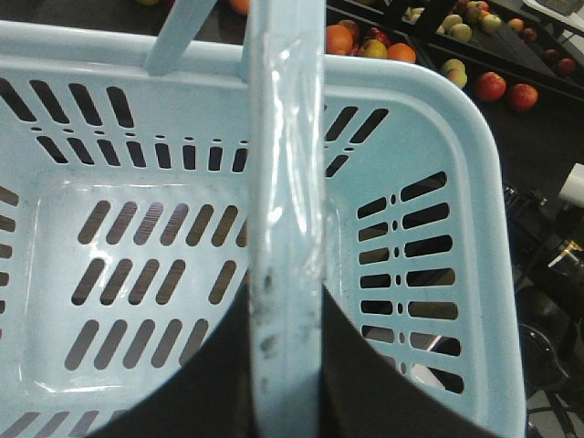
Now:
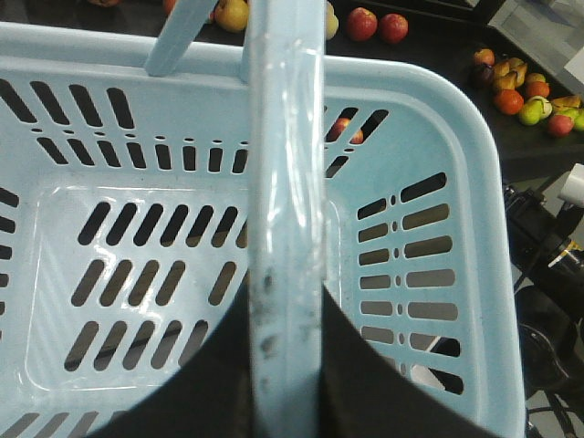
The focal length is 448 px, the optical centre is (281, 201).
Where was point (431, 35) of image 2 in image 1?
[562, 112]
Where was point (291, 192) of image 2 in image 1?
moved
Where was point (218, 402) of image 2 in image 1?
on the gripper
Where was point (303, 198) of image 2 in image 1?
moved
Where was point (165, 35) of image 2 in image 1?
moved
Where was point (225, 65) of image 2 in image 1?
moved
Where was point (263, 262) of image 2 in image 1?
moved
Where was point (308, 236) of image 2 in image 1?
moved
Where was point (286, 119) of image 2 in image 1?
moved
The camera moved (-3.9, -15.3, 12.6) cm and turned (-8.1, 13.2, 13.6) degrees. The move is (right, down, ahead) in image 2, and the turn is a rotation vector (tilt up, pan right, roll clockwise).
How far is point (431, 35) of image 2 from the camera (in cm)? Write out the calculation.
Same point in image 1: (562, 112)
Lens distortion: small
Without the rotation = (562, 112) rotated by (8.1, -13.2, -13.6) degrees = (411, 8)
Shift in y = 8 − 35 = -27 px
Pixels from centre = 8 − 201 = -193 px
Depth = (focal length × move down − pixels from centre × move ahead) ÷ shift = (448 × (-15.3) − (-193) × 12.6) ÷ (-27) = (-6854.4 − (-2431.8)) ÷ (-27) = -4422.6 ÷ (-27) = 163.8 cm
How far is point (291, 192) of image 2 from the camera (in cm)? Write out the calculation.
Same point in image 1: it moved, so can't triangulate
Estimated depth ≈ 8.2 cm
